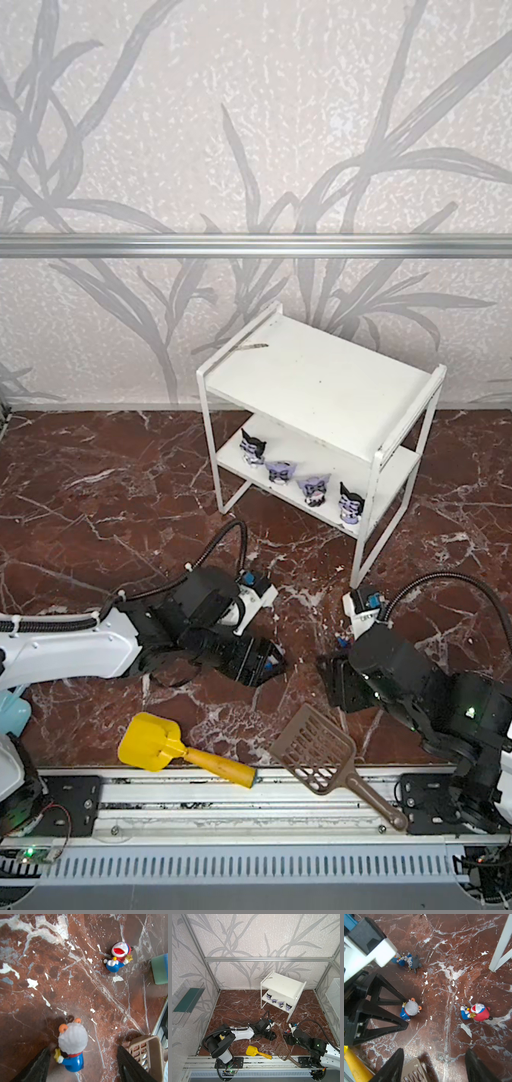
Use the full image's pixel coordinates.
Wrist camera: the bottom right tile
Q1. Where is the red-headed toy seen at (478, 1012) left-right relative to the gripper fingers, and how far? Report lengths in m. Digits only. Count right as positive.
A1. 0.076

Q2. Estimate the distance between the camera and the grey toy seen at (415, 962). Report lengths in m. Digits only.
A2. 0.233

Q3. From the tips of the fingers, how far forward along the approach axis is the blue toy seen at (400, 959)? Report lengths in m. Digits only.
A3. 0.210

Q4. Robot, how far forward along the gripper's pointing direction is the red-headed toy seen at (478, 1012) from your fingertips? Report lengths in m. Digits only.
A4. 0.067

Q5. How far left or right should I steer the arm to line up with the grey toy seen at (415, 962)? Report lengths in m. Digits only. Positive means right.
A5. -0.041

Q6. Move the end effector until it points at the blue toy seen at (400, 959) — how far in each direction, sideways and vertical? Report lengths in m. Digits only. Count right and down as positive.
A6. -0.083, -0.061

